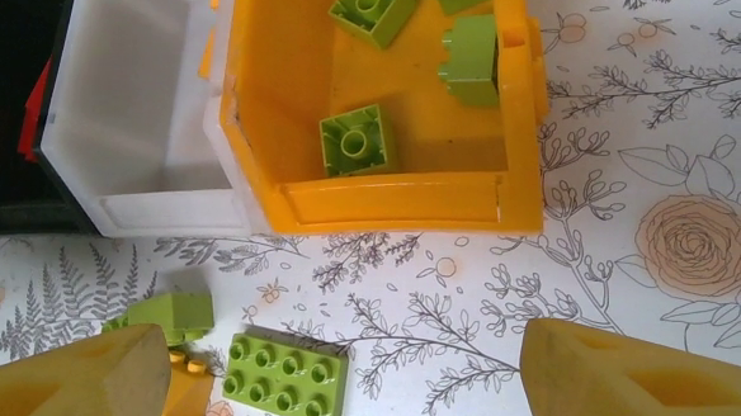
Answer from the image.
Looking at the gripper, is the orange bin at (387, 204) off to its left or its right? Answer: right
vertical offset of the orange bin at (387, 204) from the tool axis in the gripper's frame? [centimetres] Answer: 3.2 cm down
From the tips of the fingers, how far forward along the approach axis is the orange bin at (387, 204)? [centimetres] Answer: 10.6 cm
